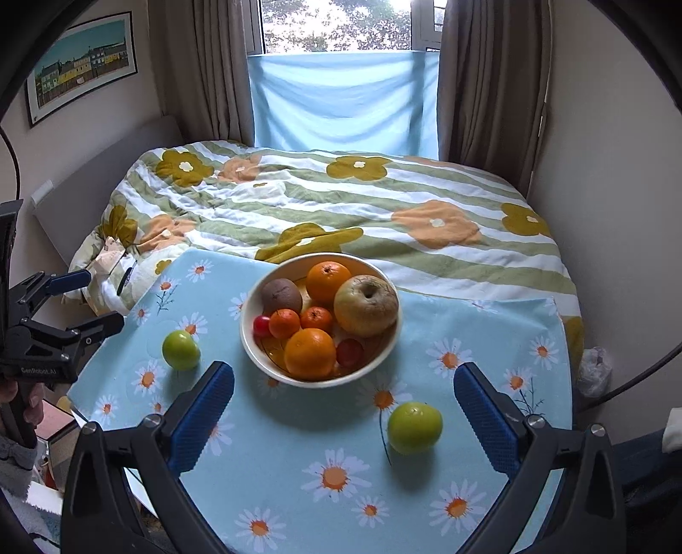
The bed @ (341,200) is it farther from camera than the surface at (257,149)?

No.

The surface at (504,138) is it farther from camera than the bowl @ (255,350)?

Yes.

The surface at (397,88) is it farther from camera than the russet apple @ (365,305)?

Yes.

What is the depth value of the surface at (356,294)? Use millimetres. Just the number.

277

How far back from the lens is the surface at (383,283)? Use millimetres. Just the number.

294

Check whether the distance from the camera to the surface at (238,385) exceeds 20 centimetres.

Yes.

